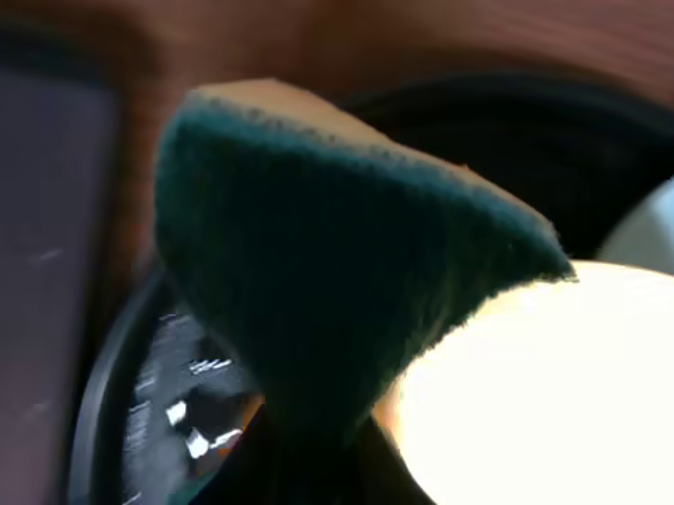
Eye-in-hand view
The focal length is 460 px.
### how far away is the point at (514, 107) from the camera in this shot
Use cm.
20.3 centimeters

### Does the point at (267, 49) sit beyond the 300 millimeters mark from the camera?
no

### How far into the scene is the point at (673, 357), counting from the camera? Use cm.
13.1 centimeters

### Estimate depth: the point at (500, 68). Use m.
0.208 meters

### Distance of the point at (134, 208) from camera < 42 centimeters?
yes

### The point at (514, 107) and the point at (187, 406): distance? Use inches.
7.6 inches

